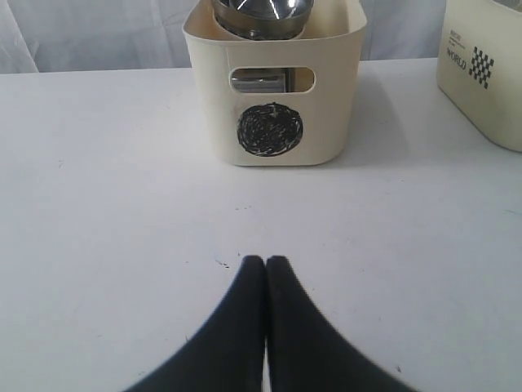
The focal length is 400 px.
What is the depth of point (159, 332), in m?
0.280
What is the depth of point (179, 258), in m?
0.337
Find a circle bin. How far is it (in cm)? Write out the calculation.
Position in the image: (281, 124)
Edges: (196, 82), (355, 82)
Size in the image = 355 - 196 = 159 px
True size ≈ 15.5 cm
Depth = focal length * true size / size in the image = 400 * 15.5 / 159 = 39.0 cm
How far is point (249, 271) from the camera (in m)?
0.105
